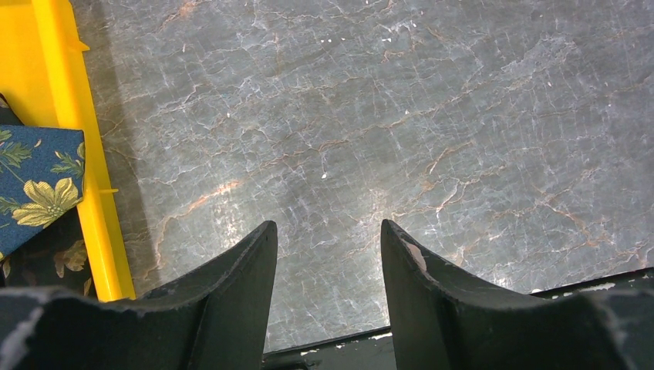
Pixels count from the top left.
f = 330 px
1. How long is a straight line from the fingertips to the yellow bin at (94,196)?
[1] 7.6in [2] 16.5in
1
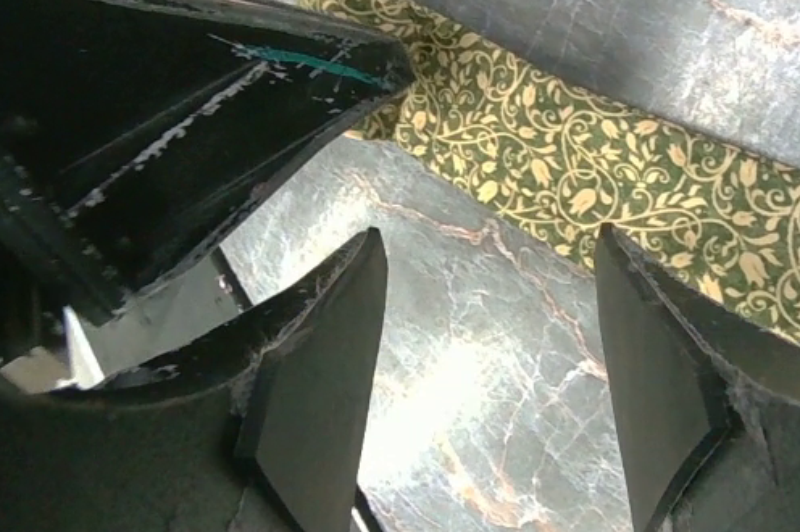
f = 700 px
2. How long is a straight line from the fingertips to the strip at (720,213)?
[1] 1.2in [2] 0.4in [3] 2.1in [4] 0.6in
3
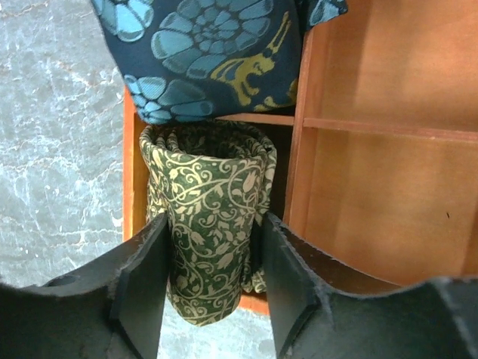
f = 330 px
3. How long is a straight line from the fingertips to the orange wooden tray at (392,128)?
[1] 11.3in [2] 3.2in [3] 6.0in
2
